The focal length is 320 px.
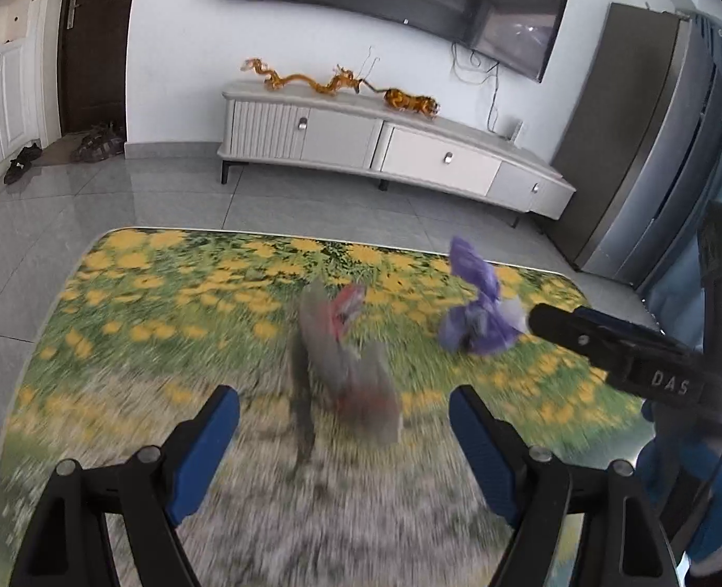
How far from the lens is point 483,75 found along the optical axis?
4.131 ft

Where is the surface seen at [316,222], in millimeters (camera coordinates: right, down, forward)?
(-162, -263, 1157)

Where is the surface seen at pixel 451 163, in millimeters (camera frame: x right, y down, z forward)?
(407, -578, 1311)

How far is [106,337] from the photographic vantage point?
0.169 meters

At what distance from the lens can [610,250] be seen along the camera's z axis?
1.410 metres

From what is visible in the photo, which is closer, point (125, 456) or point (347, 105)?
point (125, 456)

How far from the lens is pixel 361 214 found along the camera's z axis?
4.170 feet

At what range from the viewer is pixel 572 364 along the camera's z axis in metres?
0.267

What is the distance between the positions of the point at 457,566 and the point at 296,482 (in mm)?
106

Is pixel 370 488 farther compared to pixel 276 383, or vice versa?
pixel 276 383

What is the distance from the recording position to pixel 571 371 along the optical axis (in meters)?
0.261

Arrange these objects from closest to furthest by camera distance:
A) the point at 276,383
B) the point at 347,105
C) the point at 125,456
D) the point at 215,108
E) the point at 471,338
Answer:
1. the point at 125,456
2. the point at 276,383
3. the point at 471,338
4. the point at 347,105
5. the point at 215,108

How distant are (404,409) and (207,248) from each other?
209 millimetres

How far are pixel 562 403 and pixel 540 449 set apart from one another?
209 millimetres

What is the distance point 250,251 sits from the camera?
0.269 m

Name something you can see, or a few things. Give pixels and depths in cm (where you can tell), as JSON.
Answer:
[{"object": "low white TV cabinet", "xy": [391, 142], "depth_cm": 120.7}, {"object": "crumpled purple bag", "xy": [480, 305], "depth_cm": 23.3}, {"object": "tall grey appliance", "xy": [636, 137]}, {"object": "flower-print table", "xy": [139, 315], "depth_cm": 19.1}]

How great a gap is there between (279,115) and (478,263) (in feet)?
3.641

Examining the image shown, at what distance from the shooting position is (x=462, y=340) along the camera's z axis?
9.48 inches
